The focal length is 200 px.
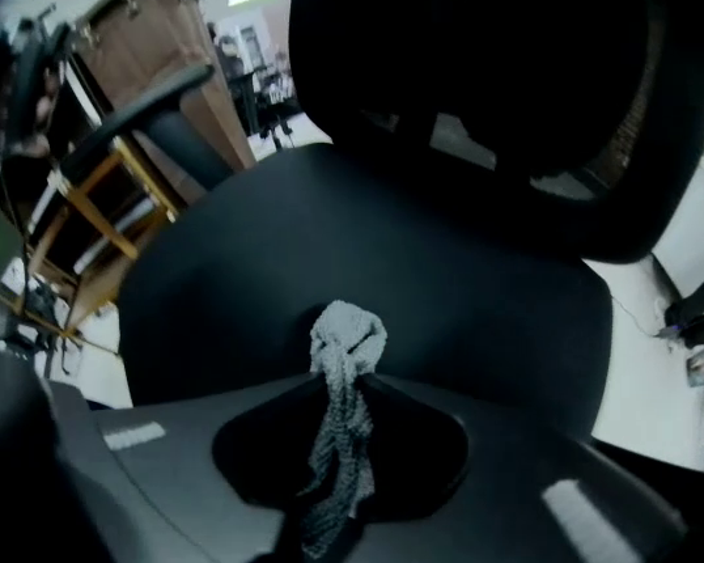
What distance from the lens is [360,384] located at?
0.096 metres

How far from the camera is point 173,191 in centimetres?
46.9

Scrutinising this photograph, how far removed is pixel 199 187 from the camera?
0.526m

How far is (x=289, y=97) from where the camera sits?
804mm

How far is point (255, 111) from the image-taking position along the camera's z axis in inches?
30.06

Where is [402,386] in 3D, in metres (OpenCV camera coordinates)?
(0.021, 0.044, 0.076)

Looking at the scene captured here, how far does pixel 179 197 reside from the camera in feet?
1.628

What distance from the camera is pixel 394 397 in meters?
0.074

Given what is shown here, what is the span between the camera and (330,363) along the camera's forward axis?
0.316 ft

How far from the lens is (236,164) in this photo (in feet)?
1.744
